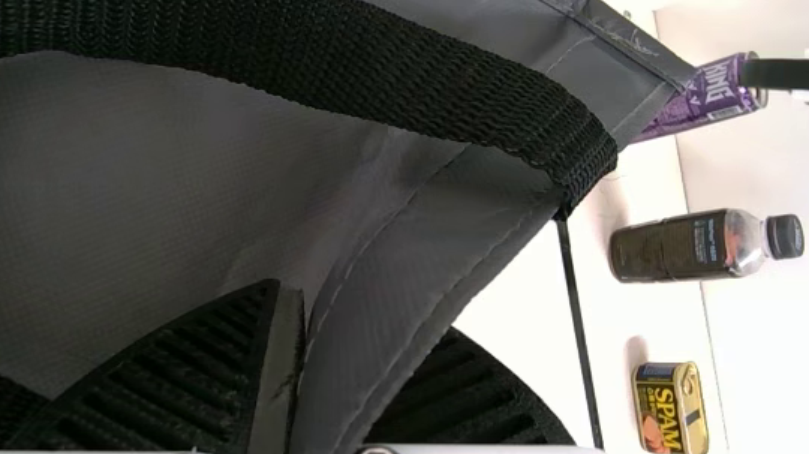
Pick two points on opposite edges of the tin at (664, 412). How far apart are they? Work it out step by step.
Real span ≈ 6.7 cm
Edge pixels: (636, 416), (703, 407)
Apparent span = sqrt((703 - 636)^2 + (416 - 407)^2) = 68 px
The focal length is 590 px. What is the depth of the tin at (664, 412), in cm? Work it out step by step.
Depth = focal length * real span / apparent span = 590 * 6.7 / 68 = 58.1 cm
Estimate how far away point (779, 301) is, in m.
0.679
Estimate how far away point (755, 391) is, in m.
0.712
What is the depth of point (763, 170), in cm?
67.9
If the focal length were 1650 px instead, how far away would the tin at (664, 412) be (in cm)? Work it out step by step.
Depth = focal length * real span / apparent span = 1650 * 6.7 / 68 = 162.6 cm
